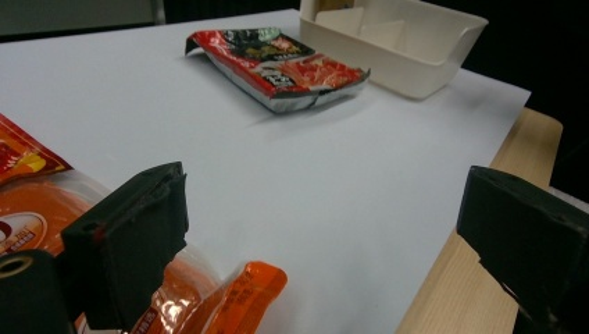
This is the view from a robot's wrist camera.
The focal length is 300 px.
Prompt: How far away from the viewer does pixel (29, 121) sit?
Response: 9.8 inches

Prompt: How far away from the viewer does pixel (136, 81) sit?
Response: 12.9 inches

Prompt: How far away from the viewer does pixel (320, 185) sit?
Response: 9.4 inches

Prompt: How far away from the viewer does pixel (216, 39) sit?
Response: 15.4 inches

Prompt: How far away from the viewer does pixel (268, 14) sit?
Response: 24.6 inches

